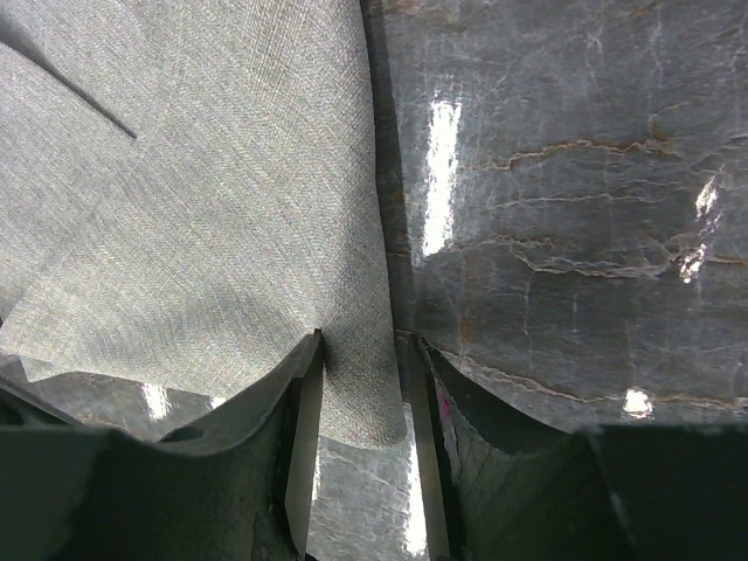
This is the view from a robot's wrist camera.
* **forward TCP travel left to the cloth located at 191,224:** 56 millimeters.
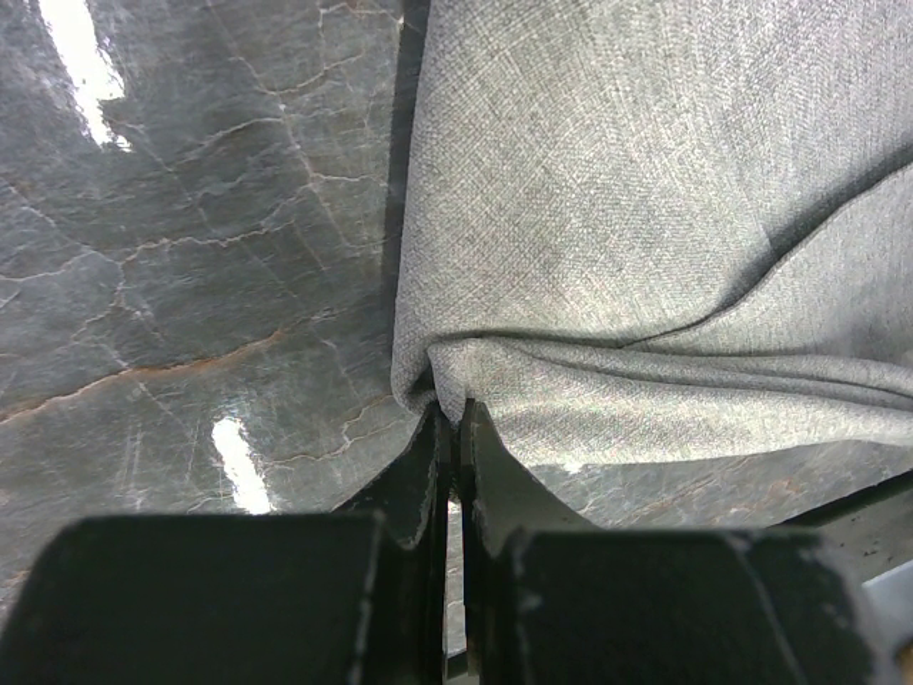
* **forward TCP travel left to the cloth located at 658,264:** 35 millimeters.
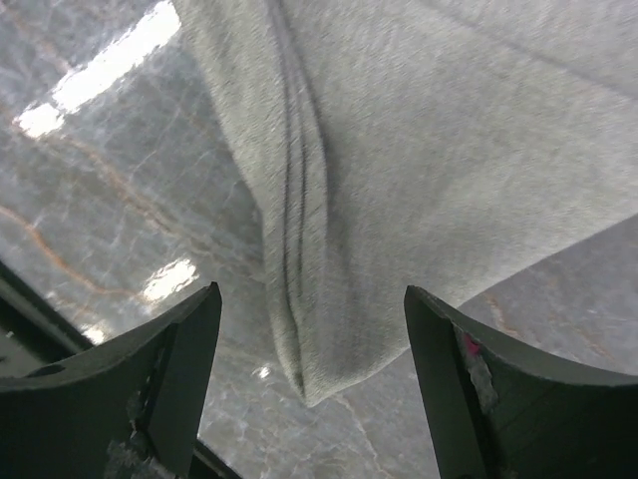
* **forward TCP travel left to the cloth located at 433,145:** 56 millimeters.
